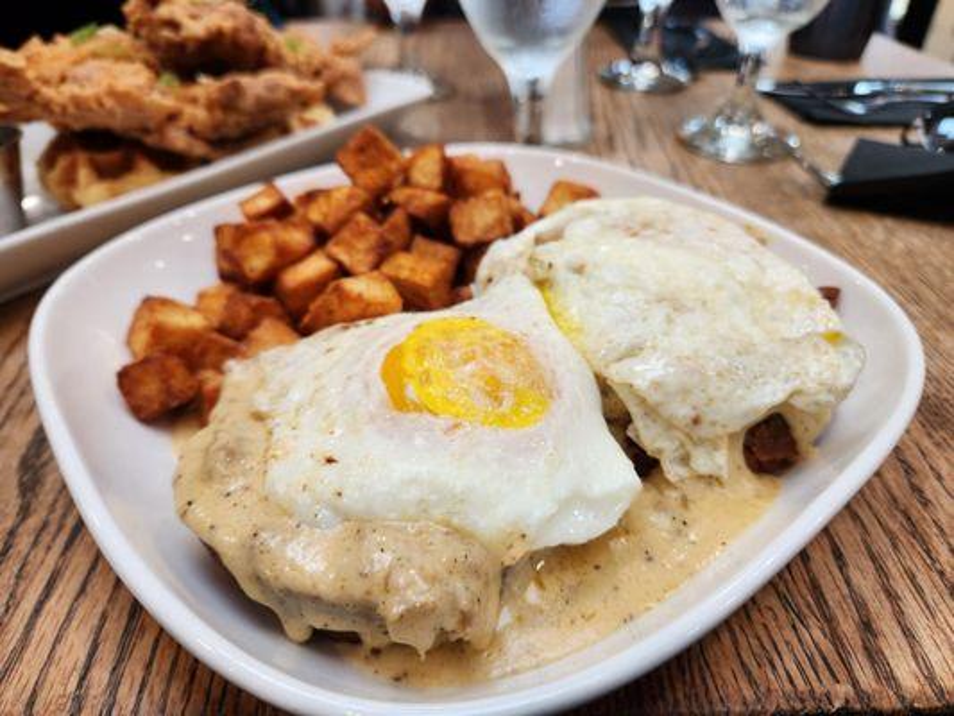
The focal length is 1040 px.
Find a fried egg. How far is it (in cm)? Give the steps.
Location: (444, 426)
Opposite edges: (229, 376), (620, 448)
Apparent size = √((620 - 229)² + (448 - 376)²) = 398 px
Actual size ≈ 9.3 cm
Depth = focal length · actual size / apparent size = 1040 · 9.3 / 398 = 24.3 cm
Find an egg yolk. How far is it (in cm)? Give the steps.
Location: (468, 375)
Opposite edges: (385, 357), (550, 391)
Apparent size = √((550 - 385)² + (391 - 357)²) = 168 px
Actual size ≈ 4.0 cm
Depth = focal length · actual size / apparent size = 1040 · 4.0 / 168 = 24.8 cm
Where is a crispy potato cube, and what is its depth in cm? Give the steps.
Location: (351, 301)
Opposite edges: (301, 321), (396, 289)
Apparent size = √((396 - 301)² + (321 - 289)²) = 100 px
Actual size ≈ 3.0 cm
Depth = focal length · actual size / apparent size = 1040 · 3.0 / 100 = 31.2 cm
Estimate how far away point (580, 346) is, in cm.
27.1
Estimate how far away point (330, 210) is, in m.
0.34
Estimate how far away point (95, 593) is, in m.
0.25
